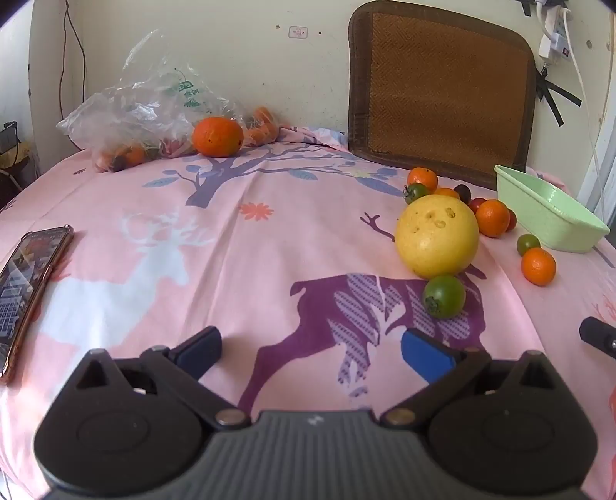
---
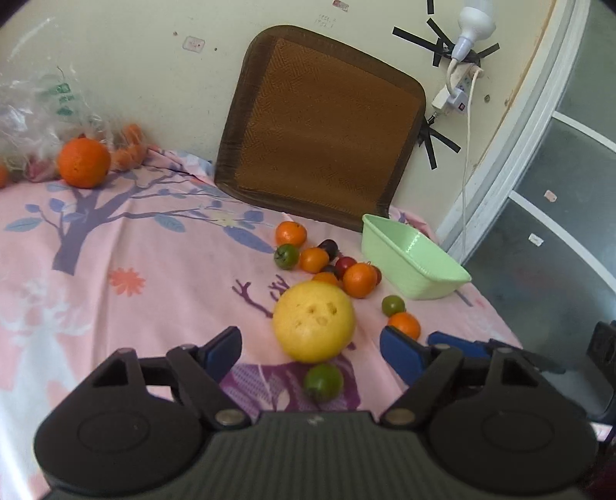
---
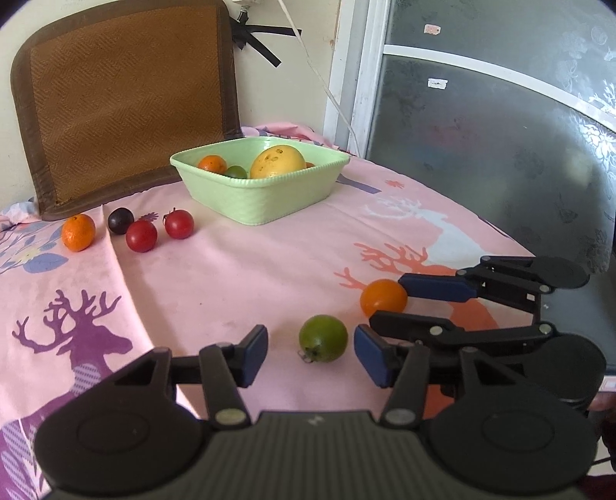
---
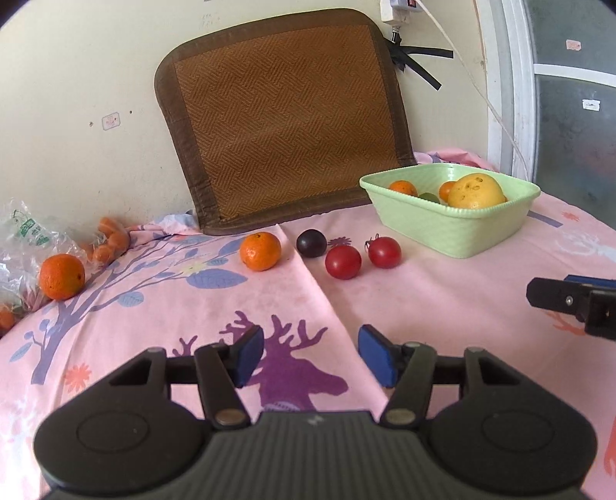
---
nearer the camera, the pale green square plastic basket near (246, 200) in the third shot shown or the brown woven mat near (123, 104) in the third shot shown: pale green square plastic basket
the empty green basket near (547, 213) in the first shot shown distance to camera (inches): 10
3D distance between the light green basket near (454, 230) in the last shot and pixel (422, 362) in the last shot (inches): 7
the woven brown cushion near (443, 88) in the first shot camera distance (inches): 17
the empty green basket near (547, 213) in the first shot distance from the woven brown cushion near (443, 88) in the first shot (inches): 12
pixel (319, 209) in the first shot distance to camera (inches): 11
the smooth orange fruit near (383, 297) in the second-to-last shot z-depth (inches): 7
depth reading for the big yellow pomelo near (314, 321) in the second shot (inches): 8
